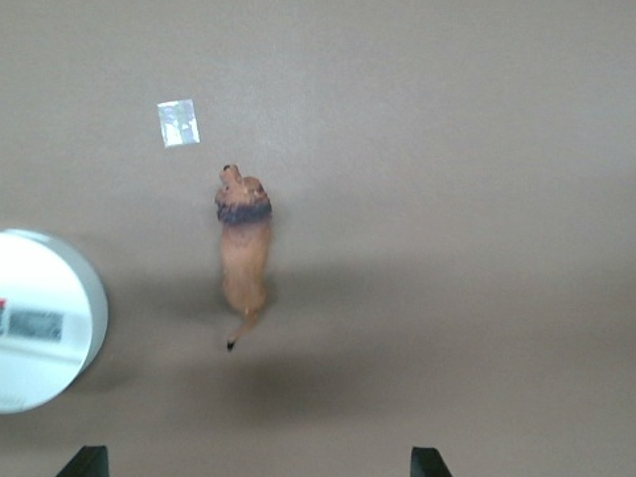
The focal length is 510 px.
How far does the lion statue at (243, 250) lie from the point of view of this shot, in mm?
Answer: 309 millimeters
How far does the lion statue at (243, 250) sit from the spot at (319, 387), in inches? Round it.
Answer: 5 inches
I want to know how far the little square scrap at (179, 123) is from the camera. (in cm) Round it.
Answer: 35 centimeters
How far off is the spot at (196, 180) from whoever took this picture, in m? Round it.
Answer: 0.35 meters
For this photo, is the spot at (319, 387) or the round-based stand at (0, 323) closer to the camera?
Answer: the round-based stand at (0, 323)
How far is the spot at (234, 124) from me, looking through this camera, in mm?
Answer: 355 millimeters
